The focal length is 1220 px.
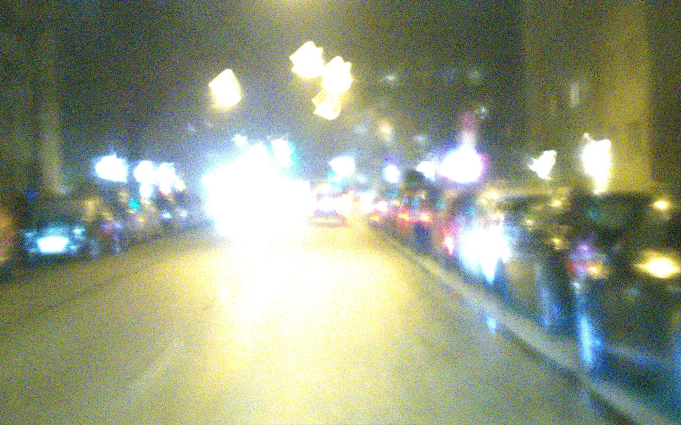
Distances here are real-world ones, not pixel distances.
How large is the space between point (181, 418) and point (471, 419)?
6.29 ft

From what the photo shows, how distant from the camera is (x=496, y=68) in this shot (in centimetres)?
3866

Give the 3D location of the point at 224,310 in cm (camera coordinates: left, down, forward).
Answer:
(139, 124, 1487)

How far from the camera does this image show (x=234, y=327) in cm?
1312

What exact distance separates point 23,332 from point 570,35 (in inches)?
2006

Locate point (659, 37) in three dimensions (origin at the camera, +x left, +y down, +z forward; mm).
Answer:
(-10056, -5326, 38067)

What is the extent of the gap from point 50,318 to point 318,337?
325cm

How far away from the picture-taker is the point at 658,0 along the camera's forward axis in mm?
38027

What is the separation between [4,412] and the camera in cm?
808

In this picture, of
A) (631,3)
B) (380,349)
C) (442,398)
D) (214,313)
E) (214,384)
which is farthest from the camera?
(631,3)

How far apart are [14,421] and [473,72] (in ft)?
105

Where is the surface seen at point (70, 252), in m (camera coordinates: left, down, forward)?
(5.96, 0.97, 27.03)

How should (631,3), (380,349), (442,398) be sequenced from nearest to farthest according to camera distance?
(442,398) → (380,349) → (631,3)

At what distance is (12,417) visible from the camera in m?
7.88

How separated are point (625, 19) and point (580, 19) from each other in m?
12.3

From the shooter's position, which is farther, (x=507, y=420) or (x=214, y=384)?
(x=214, y=384)

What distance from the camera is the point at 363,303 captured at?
1584 cm

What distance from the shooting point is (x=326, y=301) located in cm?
1622

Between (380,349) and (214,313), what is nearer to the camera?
(380,349)

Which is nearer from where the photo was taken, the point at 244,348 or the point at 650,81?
the point at 244,348

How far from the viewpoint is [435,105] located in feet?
128

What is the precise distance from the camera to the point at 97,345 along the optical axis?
37.6ft

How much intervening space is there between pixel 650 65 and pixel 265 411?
33.4m
